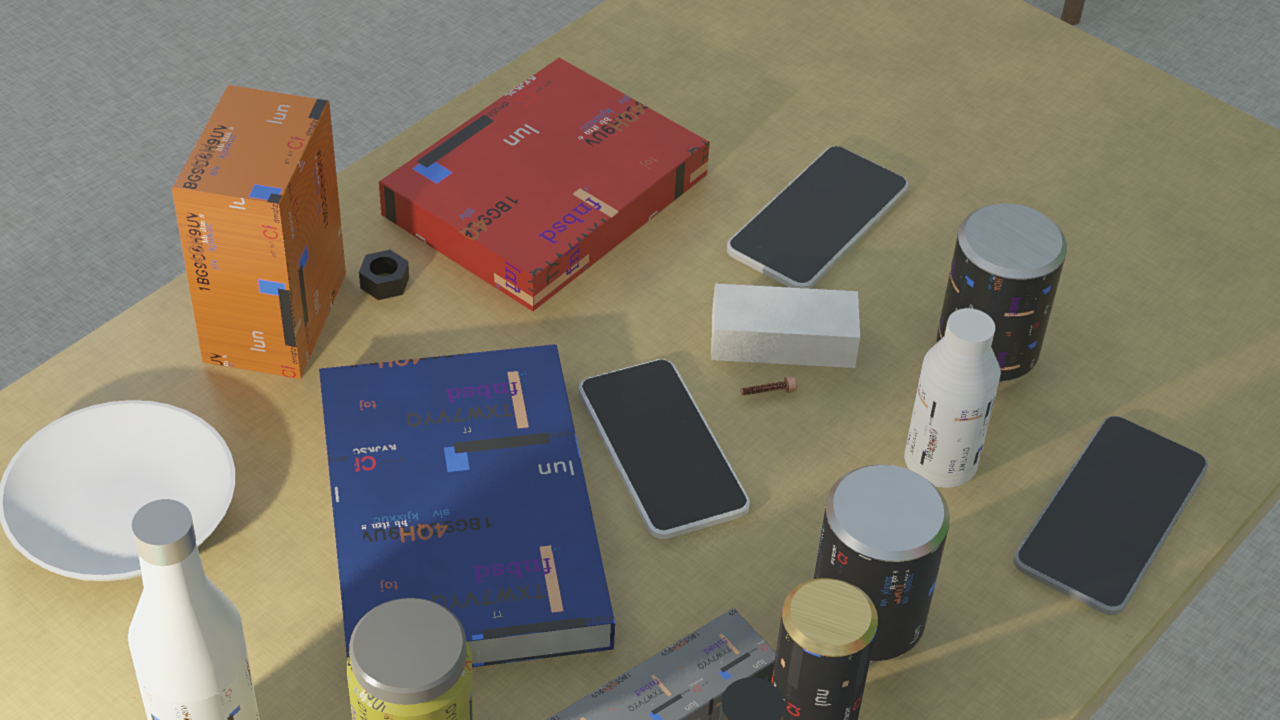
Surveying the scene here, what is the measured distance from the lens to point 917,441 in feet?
4.362

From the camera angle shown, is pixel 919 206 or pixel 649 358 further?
pixel 919 206

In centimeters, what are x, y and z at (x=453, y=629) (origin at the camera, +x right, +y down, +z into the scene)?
(-10.3, 14.9, 110.4)

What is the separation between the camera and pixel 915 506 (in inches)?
46.82

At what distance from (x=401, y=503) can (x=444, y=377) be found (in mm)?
113

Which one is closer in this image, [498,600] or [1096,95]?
[498,600]

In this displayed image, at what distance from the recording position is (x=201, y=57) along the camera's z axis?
9.098ft

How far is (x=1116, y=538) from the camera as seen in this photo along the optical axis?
4.295ft

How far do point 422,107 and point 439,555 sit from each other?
5.069ft

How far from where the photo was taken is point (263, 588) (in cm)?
126.6

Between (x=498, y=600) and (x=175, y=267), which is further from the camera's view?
(x=175, y=267)

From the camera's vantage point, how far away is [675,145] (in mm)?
1524

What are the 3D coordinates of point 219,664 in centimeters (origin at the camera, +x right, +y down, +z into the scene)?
(-22.3, 16.1, 106.0)

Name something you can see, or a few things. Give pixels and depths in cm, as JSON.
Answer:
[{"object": "phone", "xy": [817, 218], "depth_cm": 151.3}, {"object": "bottle", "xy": [954, 401], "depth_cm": 128.4}]

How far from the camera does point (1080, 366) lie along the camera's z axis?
1427 millimetres

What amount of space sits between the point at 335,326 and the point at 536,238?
0.516ft

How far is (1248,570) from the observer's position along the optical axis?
87.35 inches

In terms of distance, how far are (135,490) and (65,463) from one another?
0.164 feet
